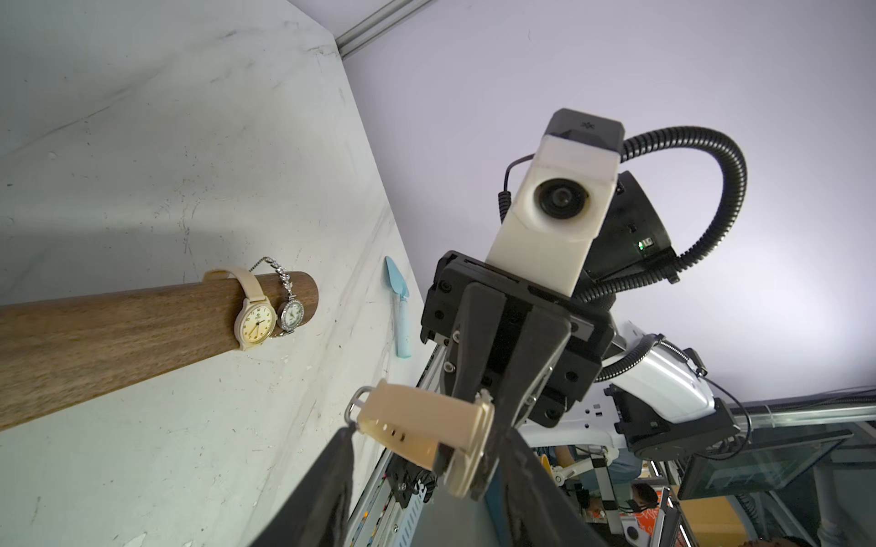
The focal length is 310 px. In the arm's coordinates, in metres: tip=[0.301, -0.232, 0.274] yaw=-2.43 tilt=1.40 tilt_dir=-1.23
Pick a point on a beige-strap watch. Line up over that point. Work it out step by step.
Beige-strap watch: pixel (422, 421)
Spot straight below the gripper: (43, 490)
Error right in the picture ≈ 0.004 m
Error up in the picture ≈ 0.007 m
Picture right, in the arm's axes = (cos(yaw), sin(yaw)) = (cos(-2.43), sin(-2.43)) = (-0.757, -0.653)
Picture up, in the arm's axes = (-sin(yaw), cos(yaw)) = (0.653, -0.757)
Move = error right × picture right + error up × picture up = 0.004 × (-0.757, -0.653) + 0.007 × (0.653, -0.757) = (0.002, -0.008) m
New position = tip + move = (0.301, -0.232) + (0.002, -0.008) = (0.303, -0.240) m
Length of the move = √(0.002² + (-0.008)²) = 0.008 m
Already lined up (within 0.02 m)? 0.008 < 0.02, so yes
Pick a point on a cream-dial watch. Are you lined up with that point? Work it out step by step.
Cream-dial watch: pixel (254, 326)
Spot straight below the gripper: (43, 490)
Error right in the picture ≈ 0.033 m
Error up in the picture ≈ 0.097 m
Picture right, in the arm's axes = (cos(yaw), sin(yaw)) = (cos(-2.43), sin(-2.43)) = (-0.757, -0.653)
Picture up, in the arm's axes = (-sin(yaw), cos(yaw)) = (0.653, -0.757)
Move = error right × picture right + error up × picture up = 0.033 × (-0.757, -0.653) + 0.097 × (0.653, -0.757) = (0.038, -0.095) m
New position = tip + move = (0.301, -0.232) + (0.038, -0.095) = (0.339, -0.327) m
Length of the move = √(0.038² + (-0.095)²) = 0.102 m
Lined up (within 0.02 m)? 0.102 ≥ 0.02, so no
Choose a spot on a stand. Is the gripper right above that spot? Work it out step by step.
Stand: pixel (118, 332)
Spot straight below the gripper: (43, 490)
Error right in the picture ≈ -0.037 m (as if seen from straight overhead; perspective puts the point's pixel right of the landing spot)
Error up in the picture ≈ 0.060 m
Picture right, in the arm's axes = (cos(yaw), sin(yaw)) = (cos(-2.43), sin(-2.43)) = (-0.757, -0.653)
Picture up, in the arm's axes = (-sin(yaw), cos(yaw)) = (0.653, -0.757)
Move = error right × picture right + error up × picture up = -0.037 × (-0.757, -0.653) + 0.060 × (0.653, -0.757) = (0.067, -0.021) m
New position = tip + move = (0.301, -0.232) + (0.067, -0.021) = (0.368, -0.253) m
Length of the move = √(0.067² + (-0.021)²) = 0.070 m
Lined up (within 0.02 m)? 0.070 ≥ 0.02, so no
